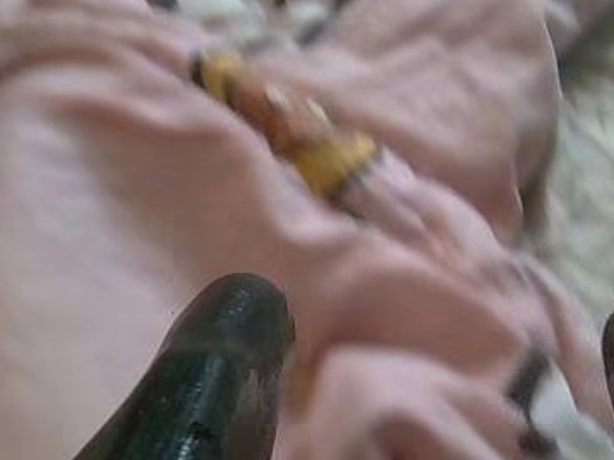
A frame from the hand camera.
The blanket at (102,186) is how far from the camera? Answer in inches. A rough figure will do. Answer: 9
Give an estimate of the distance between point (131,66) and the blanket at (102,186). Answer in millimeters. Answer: 53
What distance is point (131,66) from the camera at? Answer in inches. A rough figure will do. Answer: 10
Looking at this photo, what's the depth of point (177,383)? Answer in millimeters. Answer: 71
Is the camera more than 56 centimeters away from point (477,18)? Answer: No
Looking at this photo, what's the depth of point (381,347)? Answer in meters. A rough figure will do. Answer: 0.19
